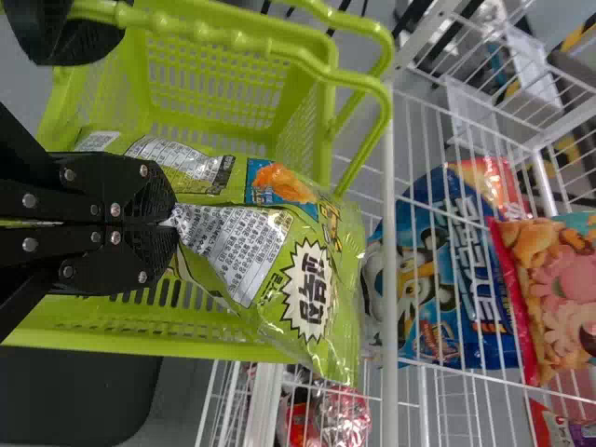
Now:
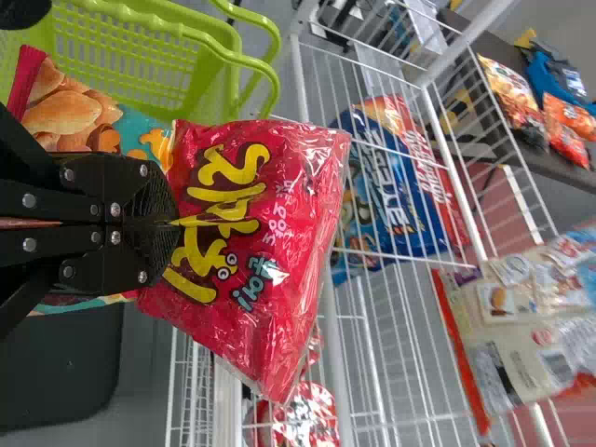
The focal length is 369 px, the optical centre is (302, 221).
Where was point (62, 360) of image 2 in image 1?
[101, 381]
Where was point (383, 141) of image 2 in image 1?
[479, 211]
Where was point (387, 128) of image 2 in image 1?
[485, 197]
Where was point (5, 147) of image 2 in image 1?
on the gripper
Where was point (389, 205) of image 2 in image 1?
[478, 293]
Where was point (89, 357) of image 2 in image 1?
[127, 381]
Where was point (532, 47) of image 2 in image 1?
out of view
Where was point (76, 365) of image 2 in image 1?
[113, 388]
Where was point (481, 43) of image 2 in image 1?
out of view
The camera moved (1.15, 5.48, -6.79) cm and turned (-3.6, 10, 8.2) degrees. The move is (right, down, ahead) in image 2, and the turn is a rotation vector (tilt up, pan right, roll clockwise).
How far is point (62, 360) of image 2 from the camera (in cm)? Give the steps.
In image 1: (101, 381)
Lens distortion: small
With the camera's turn undone = (101, 381) rotated by (3.6, -10, -8.2) degrees = (43, 404)
Parallax in y = 404 − 360 = 44 px
Pixels from centre = 404 − 221 = 183 px
Depth = (focal length × move down − pixels from centre × move ahead) / parallax = (369 × 5.48 − 183 × (-6.79)) / 44 = (2022.12 − (-1242.57)) / 44 = 3264.69 / 44 = 74.2 cm
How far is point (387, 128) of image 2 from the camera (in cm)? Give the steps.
In image 1: (485, 197)
Lens distortion: small
With the camera's turn undone = (485, 197) rotated by (3.6, -10, -8.2) degrees = (405, 156)
Parallax in y = 156 − 128 = 28 px
Pixels from centre = 156 − 221 = -65 px
Depth = (focal length × move down − pixels from centre × move ahead) / parallax = (369 × 5.48 − (-65) × (-6.79)) / 28 = (2022.12 − 441.35) / 28 = 1580.77 / 28 = 56.5 cm
